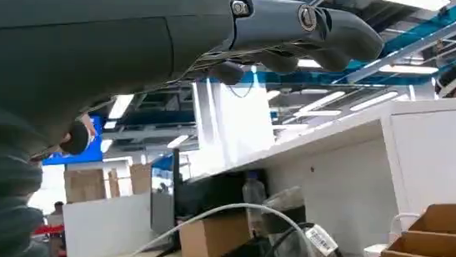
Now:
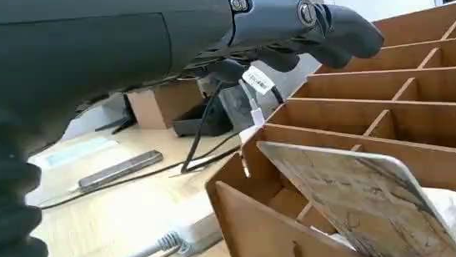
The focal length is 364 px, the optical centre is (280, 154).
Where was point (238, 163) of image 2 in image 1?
out of view
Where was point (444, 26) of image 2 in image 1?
out of view
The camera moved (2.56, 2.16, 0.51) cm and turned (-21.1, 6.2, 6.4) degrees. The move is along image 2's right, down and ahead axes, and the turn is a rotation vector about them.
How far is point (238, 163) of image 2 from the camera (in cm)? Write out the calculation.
Same point in image 1: out of view, so can't triangulate
Depth by eye ≈ 24.5 cm
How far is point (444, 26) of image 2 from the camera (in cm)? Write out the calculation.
Same point in image 1: out of view, so can't triangulate
Depth by eye ≈ 21.1 cm
